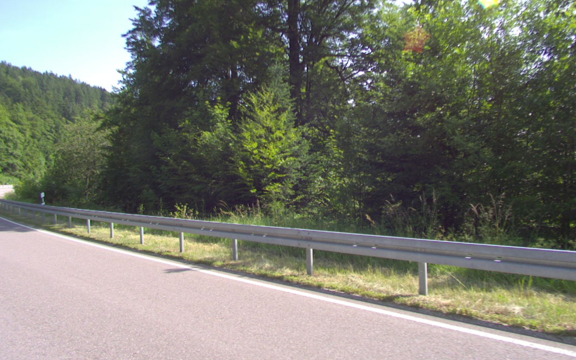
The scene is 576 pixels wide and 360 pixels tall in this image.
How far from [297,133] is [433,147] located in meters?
5.72

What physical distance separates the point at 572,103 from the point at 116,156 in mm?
41328

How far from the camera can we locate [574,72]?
8.86 m

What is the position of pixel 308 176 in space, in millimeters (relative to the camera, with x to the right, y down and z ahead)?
(883, -130, 16616)

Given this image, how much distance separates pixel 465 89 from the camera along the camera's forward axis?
31.4 feet

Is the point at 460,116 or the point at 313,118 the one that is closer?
the point at 460,116

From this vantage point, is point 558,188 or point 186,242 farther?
point 186,242

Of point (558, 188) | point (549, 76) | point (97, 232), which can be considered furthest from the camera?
point (97, 232)

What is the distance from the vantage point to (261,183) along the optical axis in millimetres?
15293

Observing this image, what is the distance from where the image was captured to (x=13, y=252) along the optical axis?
30.7ft

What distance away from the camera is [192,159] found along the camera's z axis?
1966 centimetres

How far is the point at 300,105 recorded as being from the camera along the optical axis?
70.6ft

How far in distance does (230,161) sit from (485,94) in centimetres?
962

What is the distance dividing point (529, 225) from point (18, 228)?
58.6 feet

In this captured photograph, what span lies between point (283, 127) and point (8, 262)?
9.97 meters

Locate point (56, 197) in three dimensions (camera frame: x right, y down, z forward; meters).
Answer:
(-18.50, 1.34, 31.09)

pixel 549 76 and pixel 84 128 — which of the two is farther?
pixel 84 128

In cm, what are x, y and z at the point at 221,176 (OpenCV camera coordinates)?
(-278, -12, 1632)

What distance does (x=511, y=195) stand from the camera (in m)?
9.56

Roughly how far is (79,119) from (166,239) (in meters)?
57.5

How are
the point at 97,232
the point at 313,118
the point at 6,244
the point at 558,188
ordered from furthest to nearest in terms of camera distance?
the point at 313,118 → the point at 97,232 → the point at 6,244 → the point at 558,188

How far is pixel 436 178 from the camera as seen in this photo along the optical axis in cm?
1005

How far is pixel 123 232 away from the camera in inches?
557
